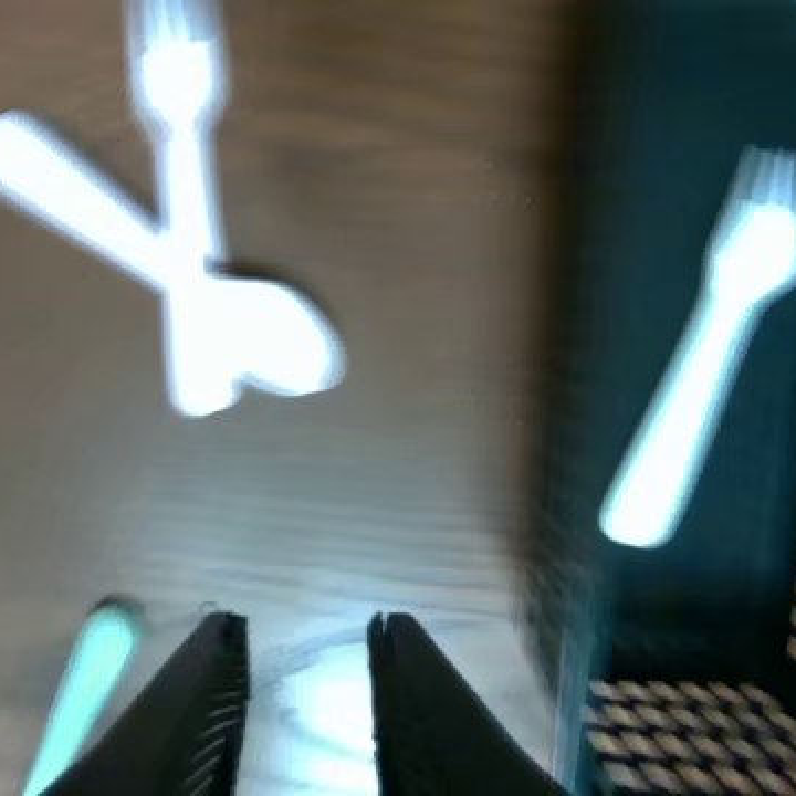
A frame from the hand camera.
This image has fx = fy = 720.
If you kept only the pixel columns with index below width / 2, would the long white handle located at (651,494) still be visible?
=> No
Would the horizontal pixel coordinate of the centre be larger than that of the long white handle?
=> No
